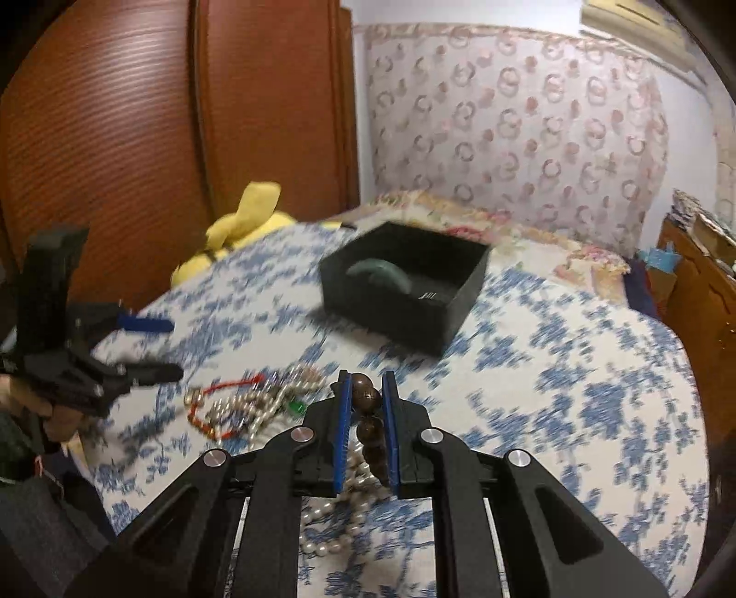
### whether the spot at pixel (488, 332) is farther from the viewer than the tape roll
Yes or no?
not visible

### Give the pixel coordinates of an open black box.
(405, 294)

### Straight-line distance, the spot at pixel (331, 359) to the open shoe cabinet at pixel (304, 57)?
open shoe cabinet not found

